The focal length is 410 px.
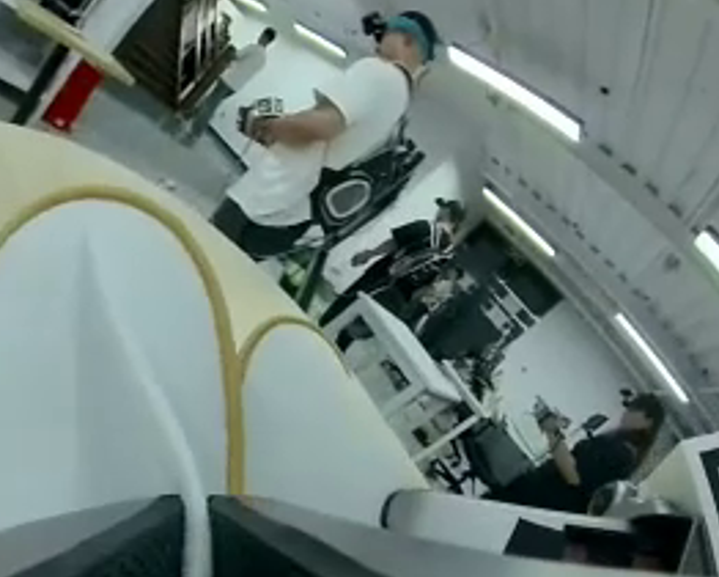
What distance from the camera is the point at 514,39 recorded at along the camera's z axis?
3.31 m

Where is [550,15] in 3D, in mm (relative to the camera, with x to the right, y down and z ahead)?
(1449, -1839, 2721)

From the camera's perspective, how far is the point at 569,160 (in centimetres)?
428.8

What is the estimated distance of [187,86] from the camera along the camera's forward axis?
218.32 inches

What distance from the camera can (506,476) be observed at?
371.8 cm

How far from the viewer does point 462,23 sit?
3.68m

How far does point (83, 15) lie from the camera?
2.28 meters

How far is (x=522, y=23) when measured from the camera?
3.04m

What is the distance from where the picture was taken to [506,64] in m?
3.73

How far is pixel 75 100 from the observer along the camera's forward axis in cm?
229.0

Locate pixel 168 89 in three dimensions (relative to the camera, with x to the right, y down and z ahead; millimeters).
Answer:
(-2677, -3082, 5455)

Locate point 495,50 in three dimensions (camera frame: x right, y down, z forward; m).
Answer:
(1.342, -2.100, 3.682)
